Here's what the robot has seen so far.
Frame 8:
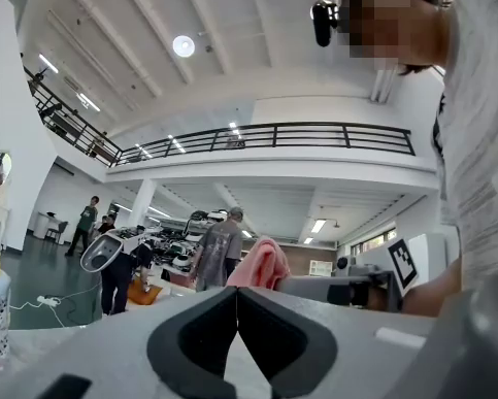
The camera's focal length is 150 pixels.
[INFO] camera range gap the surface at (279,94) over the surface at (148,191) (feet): 2.1
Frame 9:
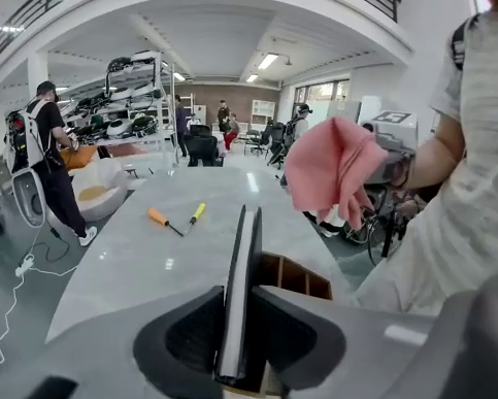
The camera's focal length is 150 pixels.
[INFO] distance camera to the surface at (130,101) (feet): 4.7
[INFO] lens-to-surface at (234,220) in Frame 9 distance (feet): 1.6
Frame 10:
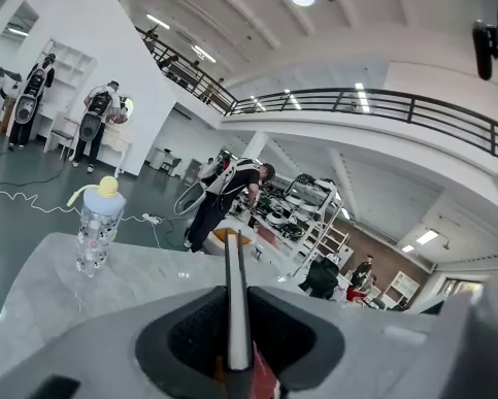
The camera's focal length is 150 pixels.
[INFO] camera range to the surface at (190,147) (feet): 18.5
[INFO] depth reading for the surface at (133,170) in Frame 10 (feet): 9.9
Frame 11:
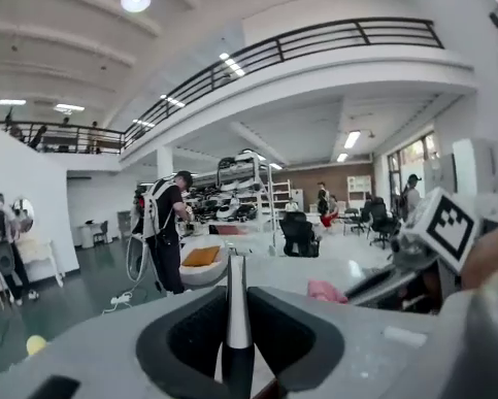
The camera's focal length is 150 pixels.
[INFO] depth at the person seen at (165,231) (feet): 4.5
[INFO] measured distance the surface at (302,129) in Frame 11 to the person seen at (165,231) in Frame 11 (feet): 11.9
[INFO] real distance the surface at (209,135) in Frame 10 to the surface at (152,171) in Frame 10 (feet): 8.6
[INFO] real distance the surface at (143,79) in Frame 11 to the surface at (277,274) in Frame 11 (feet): 19.8
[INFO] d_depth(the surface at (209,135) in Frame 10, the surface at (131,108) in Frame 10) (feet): 11.1
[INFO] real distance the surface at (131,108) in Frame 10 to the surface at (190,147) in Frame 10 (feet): 10.4
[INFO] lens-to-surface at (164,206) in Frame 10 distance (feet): 8.9
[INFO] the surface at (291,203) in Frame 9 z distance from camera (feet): 2.1
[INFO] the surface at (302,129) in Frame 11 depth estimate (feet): 11.6
